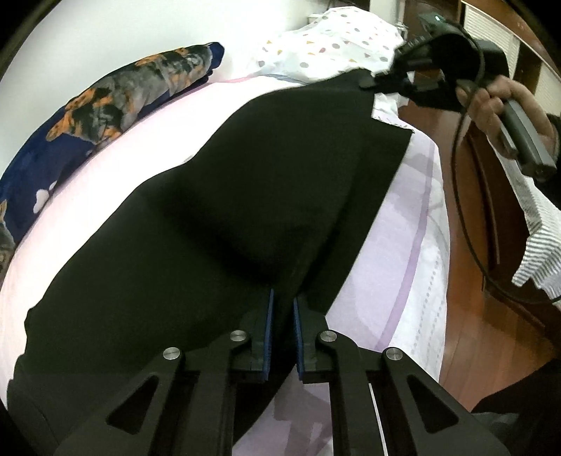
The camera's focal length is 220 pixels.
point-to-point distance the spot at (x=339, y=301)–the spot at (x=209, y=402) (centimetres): 10.8
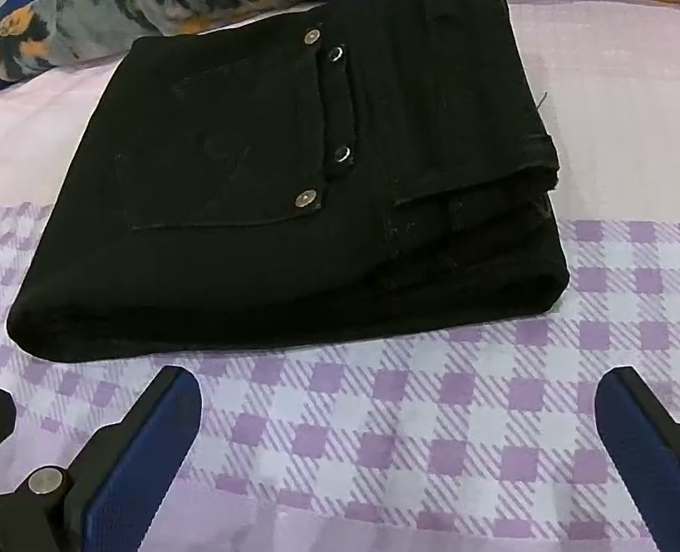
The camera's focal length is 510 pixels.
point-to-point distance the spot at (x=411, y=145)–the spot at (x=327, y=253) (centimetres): 5.5
